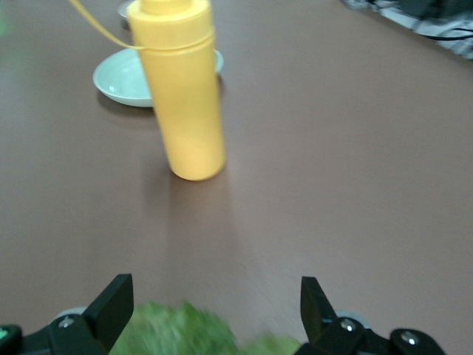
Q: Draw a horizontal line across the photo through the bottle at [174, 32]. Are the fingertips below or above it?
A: Below
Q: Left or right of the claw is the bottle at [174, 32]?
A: Left
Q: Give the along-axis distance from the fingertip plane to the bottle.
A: Approximately 53 millimetres
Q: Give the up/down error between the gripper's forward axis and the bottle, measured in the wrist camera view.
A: Up: 156 millimetres
